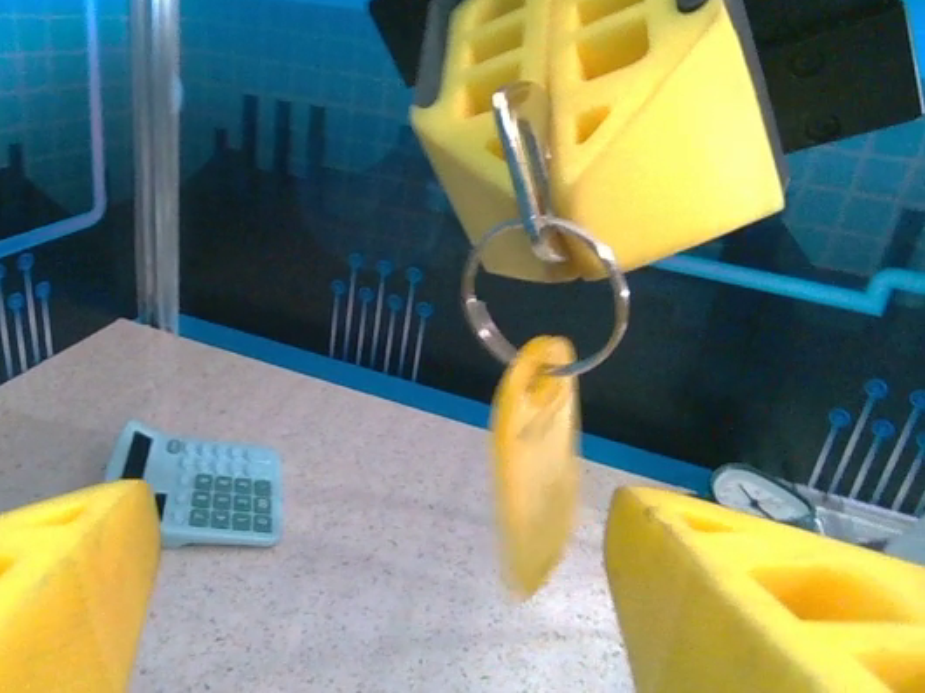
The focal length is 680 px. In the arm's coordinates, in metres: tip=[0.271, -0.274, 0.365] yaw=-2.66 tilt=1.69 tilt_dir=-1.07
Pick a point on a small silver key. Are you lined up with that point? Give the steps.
Small silver key: pixel (522, 164)
Spot straight below the gripper: below the image
Error right in the image ~ 0.013 m
Error up in the image ~ 0.008 m
Image right, in the arm's axes = (cos(yaw), sin(yaw)) = (cos(-2.66), sin(-2.66)) = (-0.886, -0.463)
Image up, in the arm's axes = (-sin(yaw), cos(yaw)) = (0.463, -0.886)
Move = error right * image right + error up * image up = 0.013 * (-0.886, -0.463) + 0.008 * (0.463, -0.886) = (-0.008, -0.013) m
Goal = tip + move = (0.271, -0.274) + (-0.008, -0.013) = (0.263, -0.287) m
Length of the move = sqrt((-0.008)**2 + (-0.013)**2) = 0.015 m
Lined up (within 0.02 m)? 0.015 < 0.02, so yes
